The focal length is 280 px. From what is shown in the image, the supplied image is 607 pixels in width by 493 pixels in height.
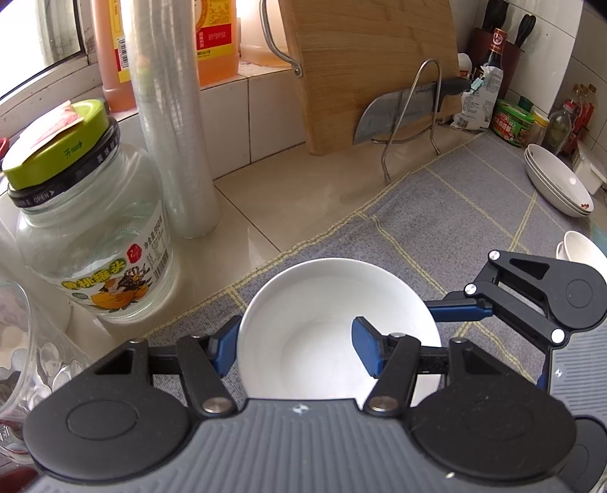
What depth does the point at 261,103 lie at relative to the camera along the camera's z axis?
0.874 ft

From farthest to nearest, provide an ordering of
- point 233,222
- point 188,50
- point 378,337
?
point 233,222, point 188,50, point 378,337

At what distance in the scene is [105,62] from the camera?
0.149 m

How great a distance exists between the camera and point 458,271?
240 mm

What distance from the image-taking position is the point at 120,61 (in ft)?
0.493

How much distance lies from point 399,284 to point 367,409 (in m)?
0.108

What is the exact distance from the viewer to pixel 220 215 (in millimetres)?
263

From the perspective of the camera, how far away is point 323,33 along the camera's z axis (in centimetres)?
18.7

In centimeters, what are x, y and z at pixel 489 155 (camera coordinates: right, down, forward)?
(33.8, -17.9, 40.2)

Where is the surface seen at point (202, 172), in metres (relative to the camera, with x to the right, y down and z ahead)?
(-0.078, -0.066, 0.210)

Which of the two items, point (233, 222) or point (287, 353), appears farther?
point (233, 222)

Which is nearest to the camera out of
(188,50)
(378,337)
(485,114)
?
(378,337)

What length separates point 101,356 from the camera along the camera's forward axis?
0.163 metres

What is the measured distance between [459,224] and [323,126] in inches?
7.17

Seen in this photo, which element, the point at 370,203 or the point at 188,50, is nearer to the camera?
the point at 188,50

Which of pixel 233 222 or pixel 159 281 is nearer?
pixel 159 281

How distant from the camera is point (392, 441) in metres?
0.045

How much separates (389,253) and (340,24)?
218 millimetres

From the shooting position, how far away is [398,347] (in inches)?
3.61

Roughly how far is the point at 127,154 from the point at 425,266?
255 millimetres

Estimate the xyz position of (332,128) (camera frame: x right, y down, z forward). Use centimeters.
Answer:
(2.8, -11.3, 23.3)

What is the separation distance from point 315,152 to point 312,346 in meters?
0.164

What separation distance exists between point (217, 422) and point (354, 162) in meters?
0.328
